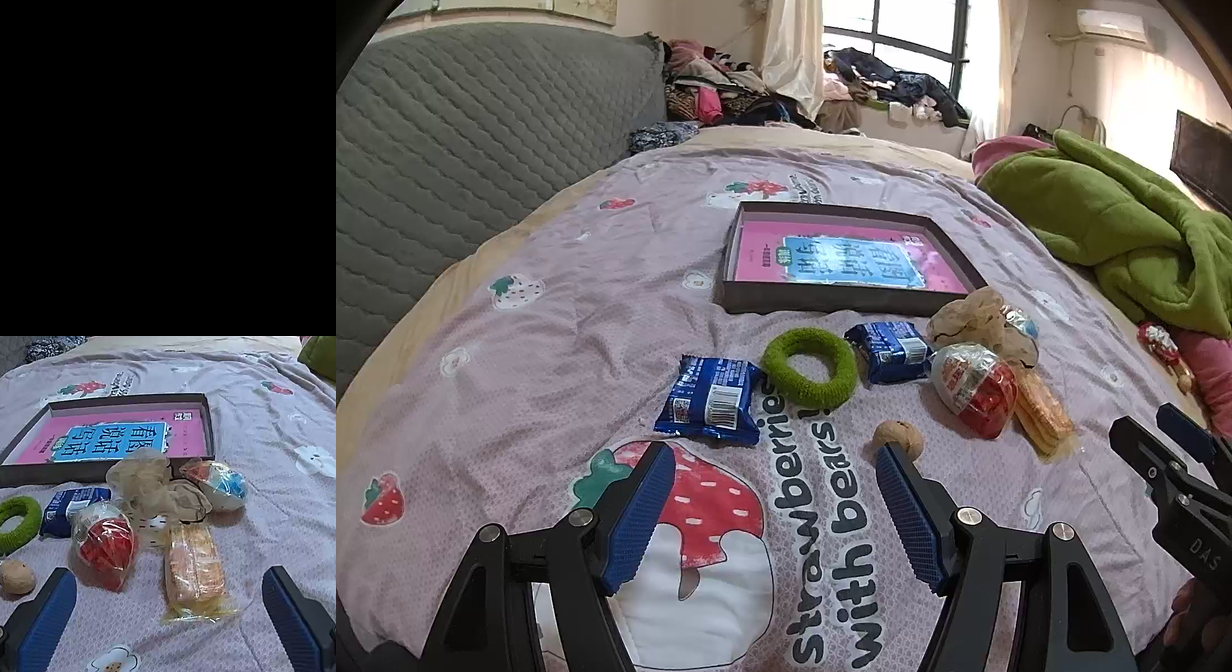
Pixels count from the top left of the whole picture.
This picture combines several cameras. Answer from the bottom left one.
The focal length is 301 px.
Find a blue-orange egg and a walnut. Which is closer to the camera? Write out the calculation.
Blue-orange egg: at (218, 482), depth ≈ 29.0 cm
Walnut: at (16, 576), depth ≈ 20.8 cm
Depths: 20.8 < 29.0
Closer to the camera: walnut
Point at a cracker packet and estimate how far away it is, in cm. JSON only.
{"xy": [194, 570], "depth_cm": 21.5}
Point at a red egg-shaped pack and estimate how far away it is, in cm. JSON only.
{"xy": [104, 544], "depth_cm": 21.5}
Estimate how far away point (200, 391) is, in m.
0.617
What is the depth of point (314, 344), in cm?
70.7
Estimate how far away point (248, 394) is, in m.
0.592
